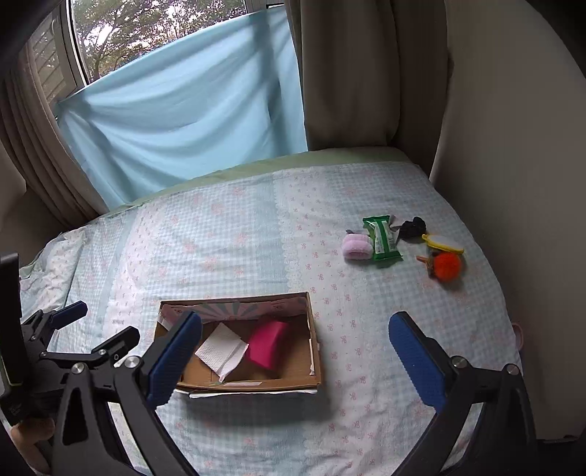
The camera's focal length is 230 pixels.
Give the depth of pixel [464, 289] relative to the camera.
A. 17.4 centimetres B. 65.1 centimetres C. 42.0 centimetres D. 27.1 centimetres
C
Give the depth of pixel [214, 351] relative to the camera.
A. 41.9 centimetres B. 26.0 centimetres C. 67.7 centimetres D. 16.1 centimetres
A
Give the depth of pixel [417, 109] relative to the camera.
A. 20.1 centimetres B. 35.7 centimetres C. 112.5 centimetres D. 63.4 centimetres
D
Give the depth of pixel [296, 126] relative to the camera.
A. 134.8 centimetres B. 92.0 centimetres
B
Give the depth of pixel [211, 248] relative to the camera.
A. 13.8 centimetres B. 36.7 centimetres C. 59.7 centimetres D. 22.5 centimetres
C
